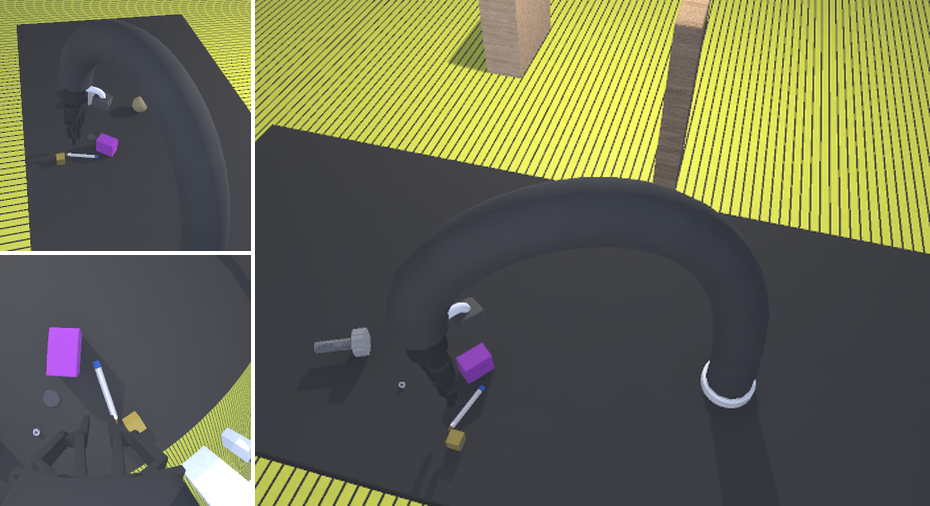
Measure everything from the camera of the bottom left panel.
- camera to the point at [248, 395] longer than camera to the point at [128, 285]? (yes/no)
- yes
- camera to the point at [211, 284] longer than camera to the coin seen at [51, 398]? (yes/no)
- yes
- What distance separates the block seen at [134, 422] from the camera in centimeters?
- about 18.8 cm
- Say the depth of the pencil seen at [105, 390]. Report lengths in centimeters.
- about 18.7 cm
